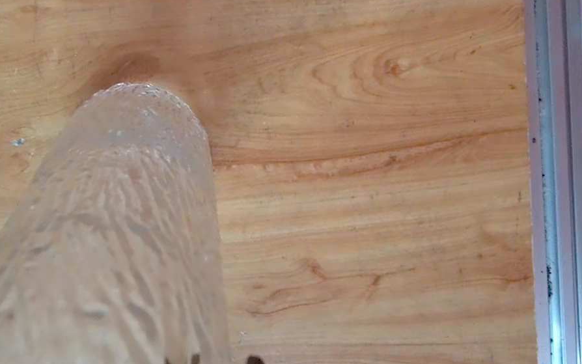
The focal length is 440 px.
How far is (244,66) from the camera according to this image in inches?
10.03

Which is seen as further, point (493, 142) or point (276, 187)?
point (493, 142)

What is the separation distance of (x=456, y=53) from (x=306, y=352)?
0.638ft

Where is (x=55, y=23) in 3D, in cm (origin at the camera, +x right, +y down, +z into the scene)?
(-13.7, -8.6, 22.9)

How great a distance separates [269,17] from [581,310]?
0.303 meters

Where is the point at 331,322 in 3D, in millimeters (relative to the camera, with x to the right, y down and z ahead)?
(22, 79, 290)

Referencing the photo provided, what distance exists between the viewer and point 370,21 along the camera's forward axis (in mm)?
266

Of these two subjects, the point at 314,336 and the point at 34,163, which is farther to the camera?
the point at 314,336

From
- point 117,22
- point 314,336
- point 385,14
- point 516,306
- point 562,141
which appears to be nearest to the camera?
point 117,22

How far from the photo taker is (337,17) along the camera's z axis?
0.857ft

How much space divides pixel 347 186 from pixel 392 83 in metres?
0.064

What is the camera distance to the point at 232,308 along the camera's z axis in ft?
0.905

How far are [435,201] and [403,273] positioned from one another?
46 millimetres

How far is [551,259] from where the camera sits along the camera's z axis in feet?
1.133

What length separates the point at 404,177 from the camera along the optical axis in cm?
28.5

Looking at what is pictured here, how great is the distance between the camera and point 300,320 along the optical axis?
0.286m

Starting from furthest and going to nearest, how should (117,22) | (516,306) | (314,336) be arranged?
(516,306) → (314,336) → (117,22)

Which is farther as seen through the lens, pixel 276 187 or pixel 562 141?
pixel 562 141

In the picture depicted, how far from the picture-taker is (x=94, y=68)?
0.237 meters

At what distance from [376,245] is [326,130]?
0.243ft

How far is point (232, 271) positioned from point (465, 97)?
6.84 inches

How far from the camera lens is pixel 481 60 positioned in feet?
0.928

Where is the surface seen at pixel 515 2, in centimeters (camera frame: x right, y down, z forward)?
(13.2, -10.2, 28.1)
